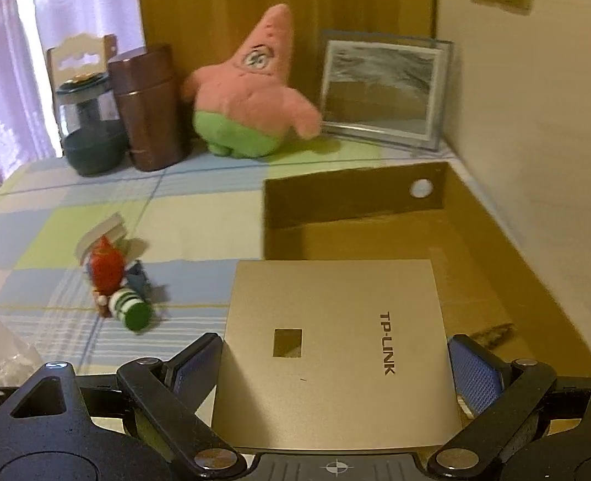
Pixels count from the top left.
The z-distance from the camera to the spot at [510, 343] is 31.0 centimetres.
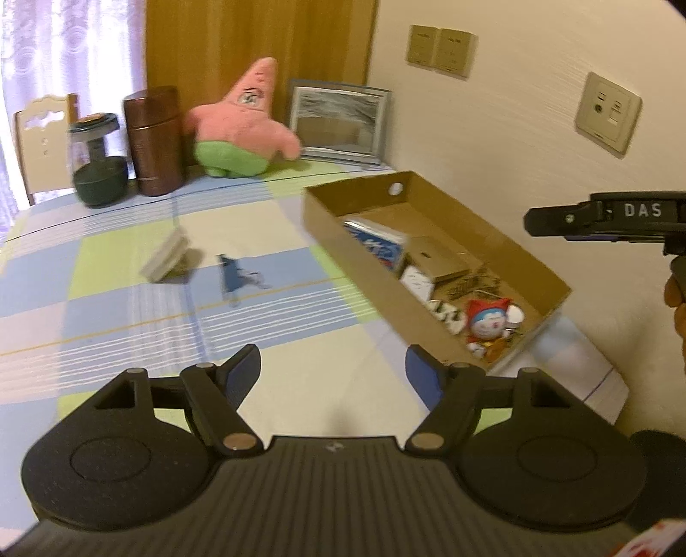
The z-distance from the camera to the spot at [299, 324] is 34.1 centimetres.
